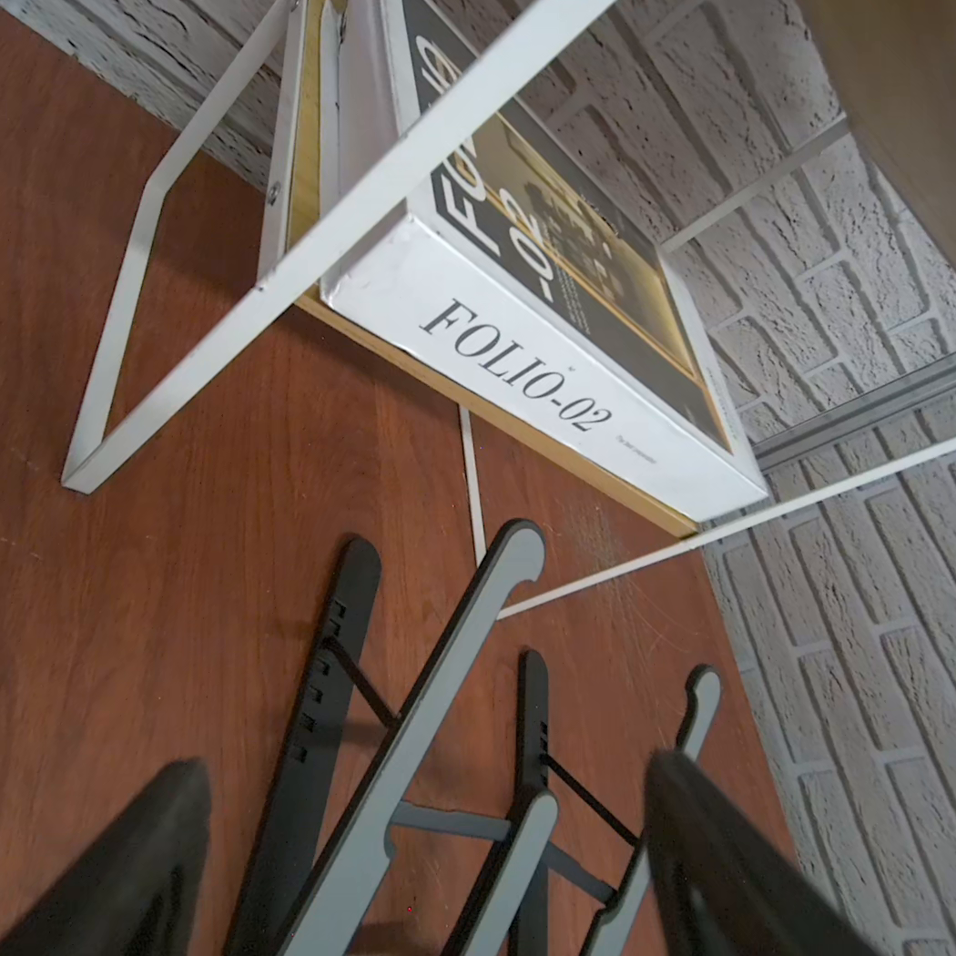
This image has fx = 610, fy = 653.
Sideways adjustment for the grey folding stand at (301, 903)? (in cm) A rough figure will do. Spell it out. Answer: five centimetres left
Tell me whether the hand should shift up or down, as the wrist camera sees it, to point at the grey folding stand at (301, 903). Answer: down
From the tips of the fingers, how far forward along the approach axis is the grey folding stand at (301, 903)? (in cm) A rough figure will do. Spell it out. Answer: seven centimetres
